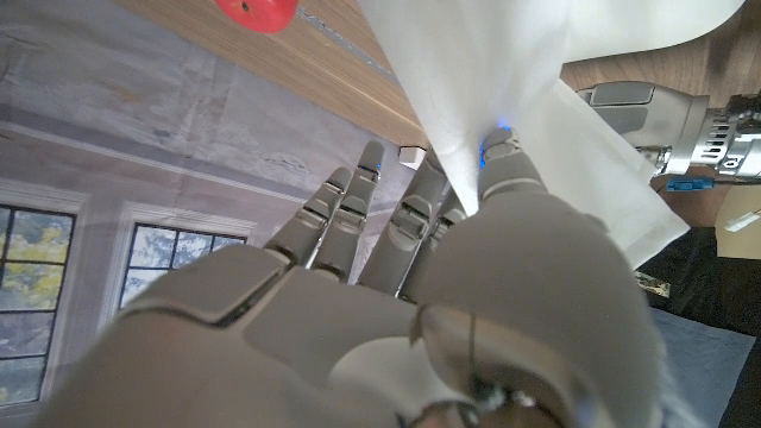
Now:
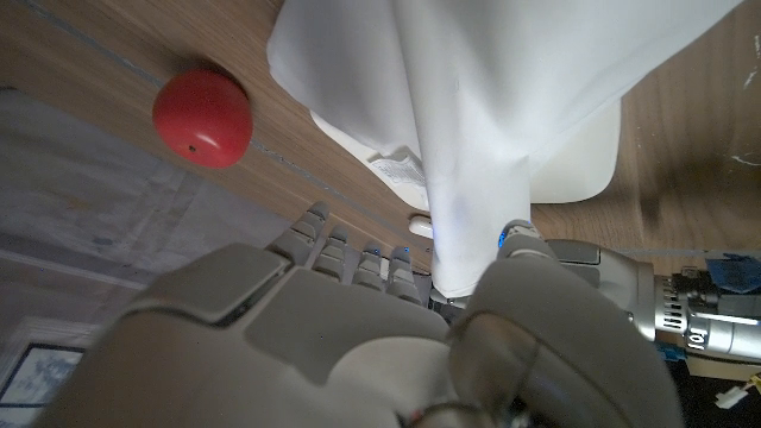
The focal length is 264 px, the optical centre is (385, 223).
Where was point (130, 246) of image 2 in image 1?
[186, 138]
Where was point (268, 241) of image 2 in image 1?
[306, 132]
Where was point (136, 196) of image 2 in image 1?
[177, 86]
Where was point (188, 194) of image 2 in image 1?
[224, 82]
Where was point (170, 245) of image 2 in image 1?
[220, 137]
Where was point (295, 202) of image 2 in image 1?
[332, 86]
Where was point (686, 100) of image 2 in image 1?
out of view
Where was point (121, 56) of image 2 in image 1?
out of view
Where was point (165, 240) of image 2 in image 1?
[215, 132]
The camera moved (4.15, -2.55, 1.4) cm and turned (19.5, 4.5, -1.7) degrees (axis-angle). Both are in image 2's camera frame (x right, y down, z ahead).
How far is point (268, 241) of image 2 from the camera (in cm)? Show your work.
In image 1: (306, 132)
Lens distortion: small
With the camera's turn undone = (306, 132) rotated by (-19.5, -4.5, 1.7) degrees = (289, 222)
Shift in x = 289 − 268 = 21 px
Pixels from centre = 289 − 385 = -96 px
Depth = (focal length × move right − pixels from centre × move ahead) / shift = (264 × 4.15 − (-96) × 1.4) / 21 = (1095.6 − (-134.4)) / 21 = 1230 / 21 = 58.6 cm
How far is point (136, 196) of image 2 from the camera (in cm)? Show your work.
In image 1: (177, 86)
Lens distortion: small, but non-square pixels can throw off triangulation
Depth ≈ 43.9 cm
